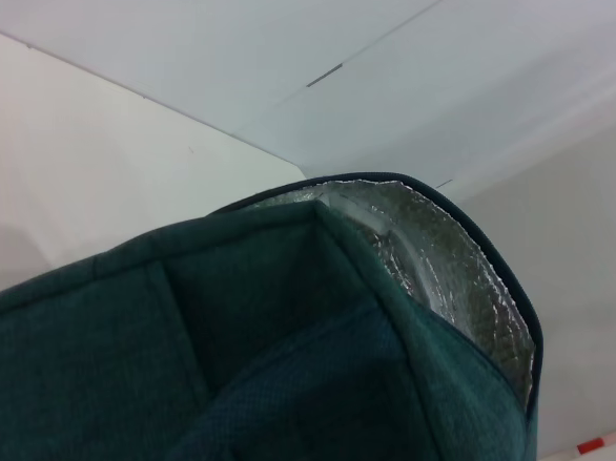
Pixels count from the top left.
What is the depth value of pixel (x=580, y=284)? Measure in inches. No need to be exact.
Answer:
56 in
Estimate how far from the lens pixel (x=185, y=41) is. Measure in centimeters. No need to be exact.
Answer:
50 cm
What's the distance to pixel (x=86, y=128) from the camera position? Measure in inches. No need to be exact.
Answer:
18 in
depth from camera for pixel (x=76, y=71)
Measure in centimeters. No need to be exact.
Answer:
48 cm
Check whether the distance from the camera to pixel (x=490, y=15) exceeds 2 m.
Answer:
no
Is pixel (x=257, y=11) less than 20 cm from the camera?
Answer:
no
